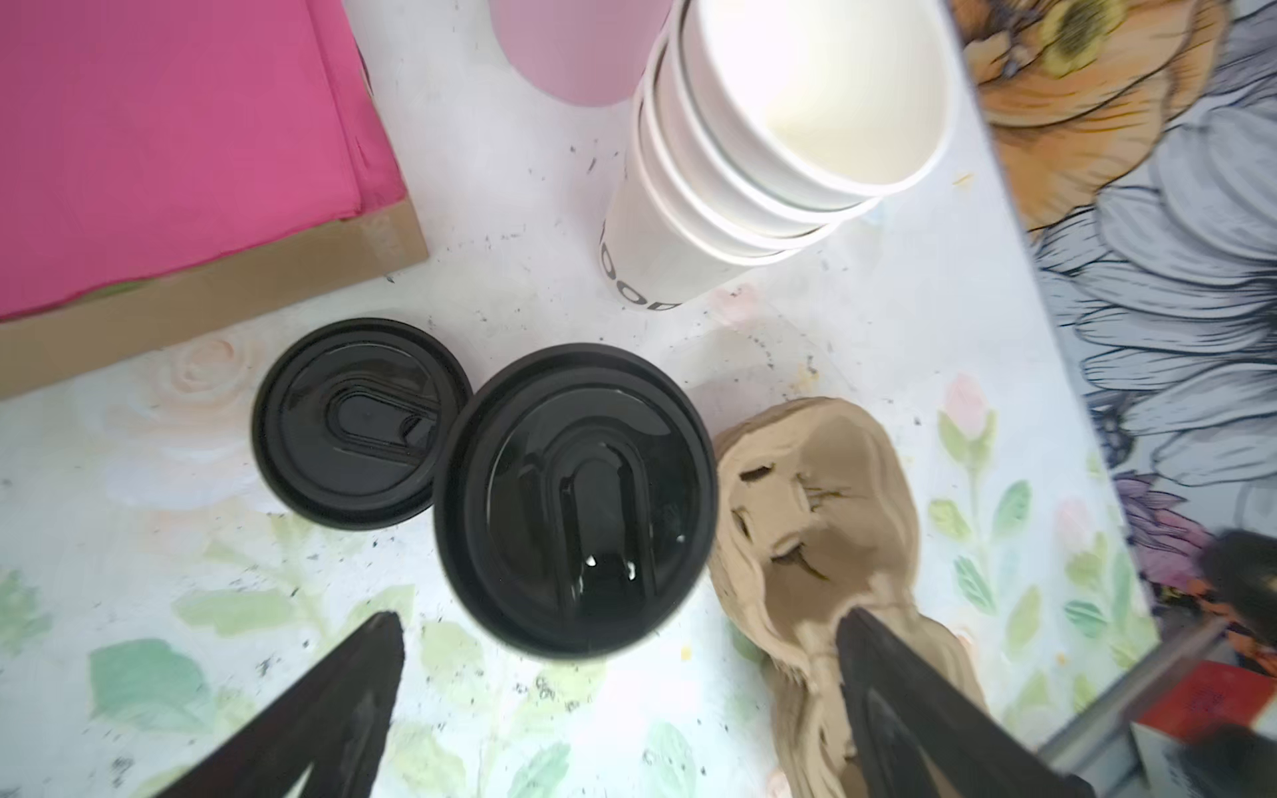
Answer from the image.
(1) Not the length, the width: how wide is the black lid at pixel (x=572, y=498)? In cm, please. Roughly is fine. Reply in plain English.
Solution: Width-wise, the black lid at pixel (x=572, y=498) comes in at 8 centimetres.
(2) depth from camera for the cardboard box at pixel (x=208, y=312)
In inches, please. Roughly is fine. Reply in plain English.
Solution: The range from the camera to the cardboard box at pixel (x=208, y=312) is 8 inches.
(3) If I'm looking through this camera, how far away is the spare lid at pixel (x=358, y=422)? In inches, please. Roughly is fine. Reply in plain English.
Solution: The distance between the lens and the spare lid at pixel (x=358, y=422) is 8 inches.
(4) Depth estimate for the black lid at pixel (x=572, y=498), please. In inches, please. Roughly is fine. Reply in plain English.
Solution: The black lid at pixel (x=572, y=498) lies at roughly 5 inches from the camera.
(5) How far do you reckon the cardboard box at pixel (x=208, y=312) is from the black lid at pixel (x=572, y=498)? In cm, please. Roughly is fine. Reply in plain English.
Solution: As the crow flies, the cardboard box at pixel (x=208, y=312) to the black lid at pixel (x=572, y=498) is 19 centimetres.
